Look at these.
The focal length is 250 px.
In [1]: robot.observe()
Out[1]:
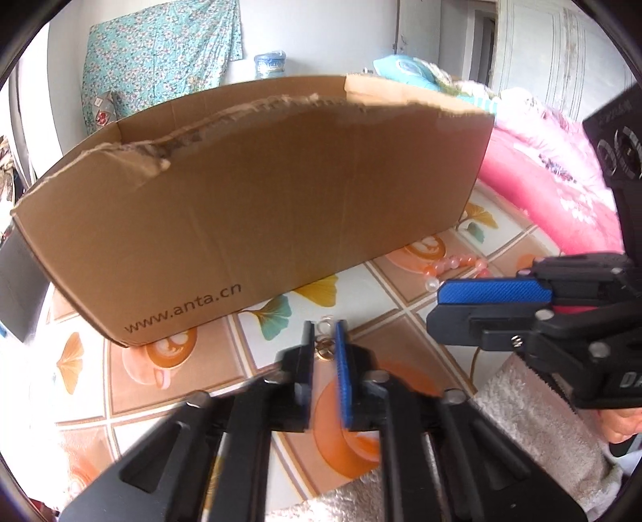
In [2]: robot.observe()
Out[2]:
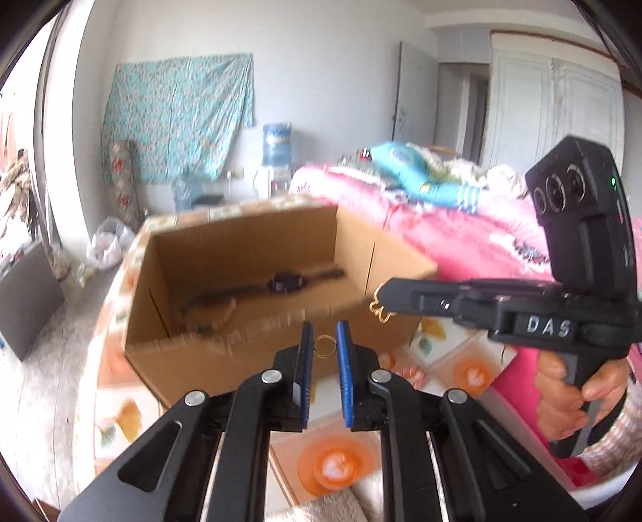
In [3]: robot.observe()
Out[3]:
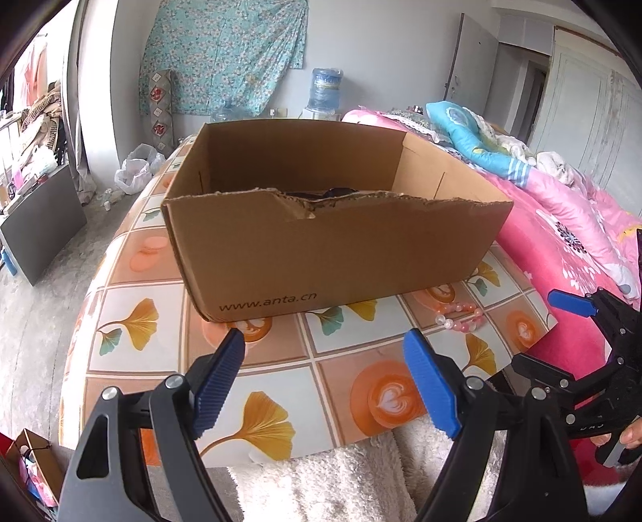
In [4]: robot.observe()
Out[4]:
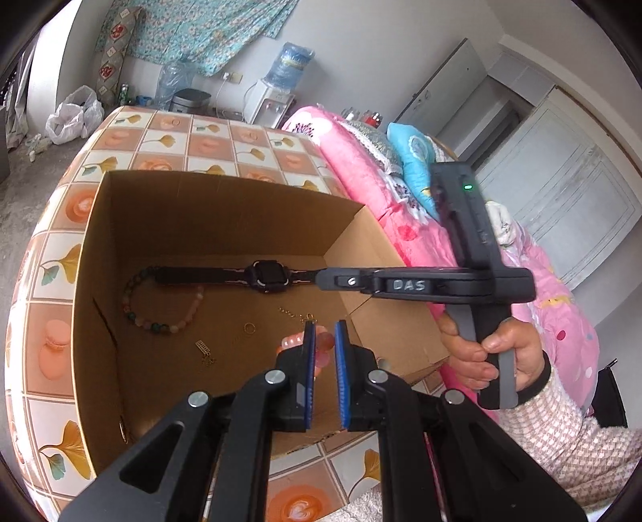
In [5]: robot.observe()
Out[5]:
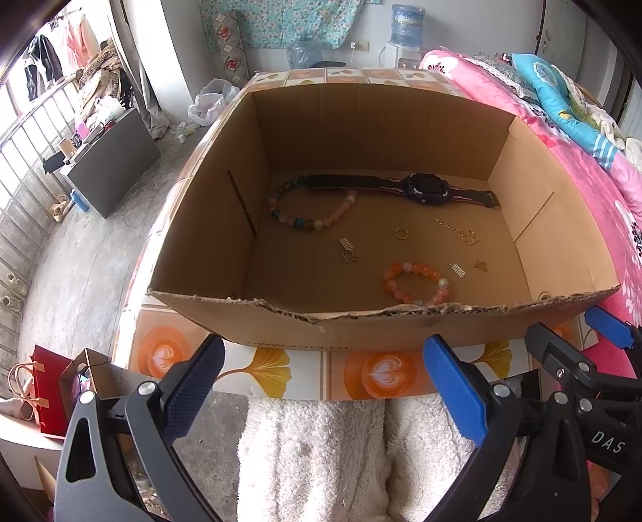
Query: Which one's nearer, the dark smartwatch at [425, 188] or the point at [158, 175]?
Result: Of the dark smartwatch at [425, 188] and the point at [158, 175], the one in front from the camera's view is the dark smartwatch at [425, 188].
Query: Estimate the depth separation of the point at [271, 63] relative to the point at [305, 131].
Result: The distance from the camera to the point at [271, 63] minus the distance to the point at [305, 131] comes out to 47.6 inches.
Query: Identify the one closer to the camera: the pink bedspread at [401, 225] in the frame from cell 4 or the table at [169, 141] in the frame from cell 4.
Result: Comparing how far the pink bedspread at [401, 225] in the frame from cell 4 and the table at [169, 141] in the frame from cell 4 are from the camera, the nearer is the table.
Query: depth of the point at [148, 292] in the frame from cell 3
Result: The depth of the point at [148, 292] in the frame from cell 3 is 7.5 inches.
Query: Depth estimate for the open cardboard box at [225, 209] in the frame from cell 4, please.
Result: The depth at the open cardboard box at [225, 209] in the frame from cell 4 is 9.2 inches.
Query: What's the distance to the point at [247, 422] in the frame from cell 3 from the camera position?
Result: The distance between the camera and the point at [247, 422] in the frame from cell 3 comes out to 5.3 inches.
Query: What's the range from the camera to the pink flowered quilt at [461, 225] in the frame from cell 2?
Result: The camera sees the pink flowered quilt at [461, 225] in the frame from cell 2 at a depth of 23.2 inches.
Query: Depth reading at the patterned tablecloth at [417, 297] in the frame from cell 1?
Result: The distance from the camera to the patterned tablecloth at [417, 297] in the frame from cell 1 is 6.0 inches.
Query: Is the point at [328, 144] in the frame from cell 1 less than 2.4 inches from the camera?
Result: no
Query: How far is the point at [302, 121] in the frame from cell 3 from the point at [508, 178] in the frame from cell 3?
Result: Taking depth into account, the point at [302, 121] in the frame from cell 3 and the point at [508, 178] in the frame from cell 3 are 27.3 inches apart.
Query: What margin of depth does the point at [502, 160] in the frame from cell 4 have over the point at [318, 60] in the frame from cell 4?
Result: The distance from the camera to the point at [502, 160] in the frame from cell 4 minus the distance to the point at [318, 60] in the frame from cell 4 comes out to 18.9 inches.
